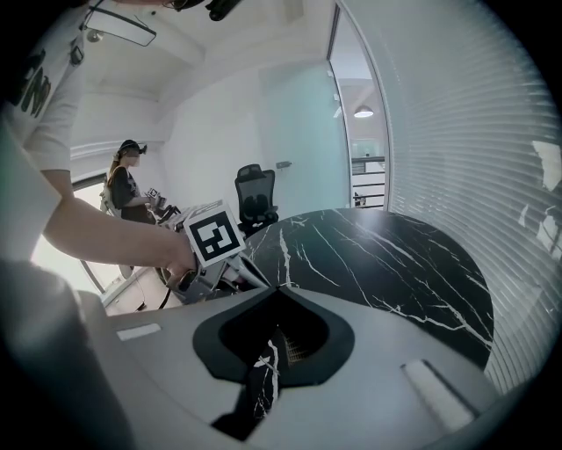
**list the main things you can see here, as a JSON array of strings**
["black marbled table", "black office chair", "person in a black cap", "arm of a person in a white shirt", "handheld device with a black and white square marker", "glass door", "window blinds", "pendant lamp", "gripper"]

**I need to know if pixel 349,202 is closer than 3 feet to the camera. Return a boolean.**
false

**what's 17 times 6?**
17 times 6 is 102.

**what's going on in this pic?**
A fisheye view of a bright office with a black marbled table, where someone in a white shirt holds a device with a square marker on it and another person in a black cap is in the background.

